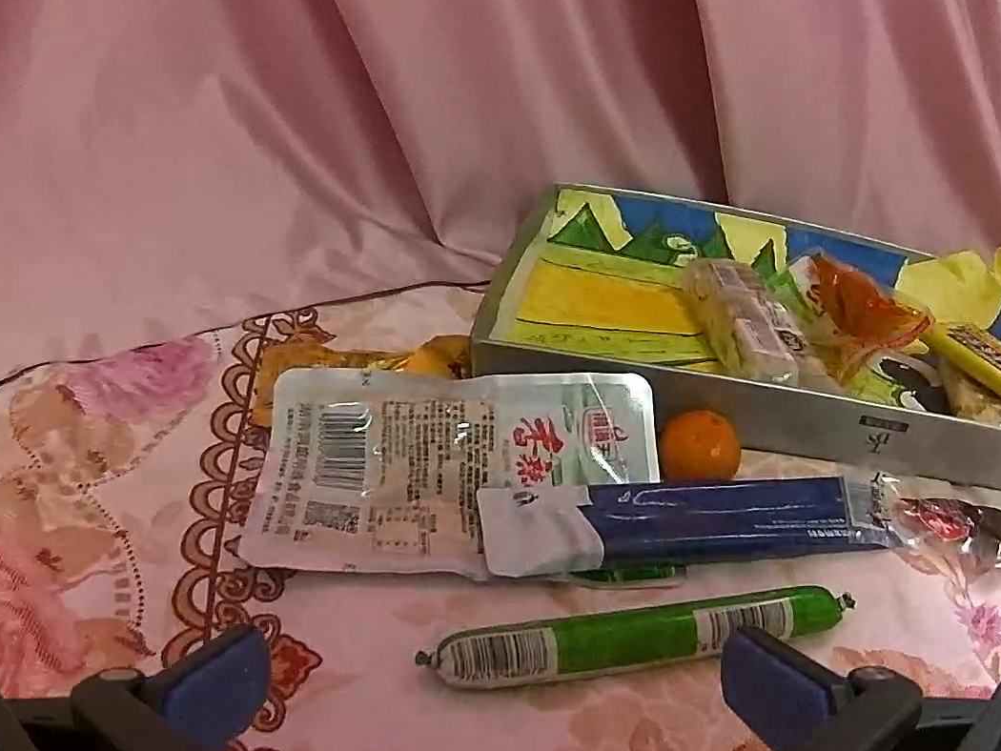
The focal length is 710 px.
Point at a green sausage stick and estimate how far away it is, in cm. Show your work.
Position in the image: (636, 636)
Endpoints: (632, 609), (640, 669)
Size in pixels = sqrt((640 - 632)**2 + (669 - 609)**2) = 61 px
Actual size ~ 1.8 cm
Distance = focal length * actual size / size in pixels = 710 * 1.8 / 61 = 21.0 cm
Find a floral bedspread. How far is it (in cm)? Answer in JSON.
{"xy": [14, 561], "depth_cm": 21.3}
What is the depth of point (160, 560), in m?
0.228
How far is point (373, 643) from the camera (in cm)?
21.1
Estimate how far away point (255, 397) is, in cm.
30.6
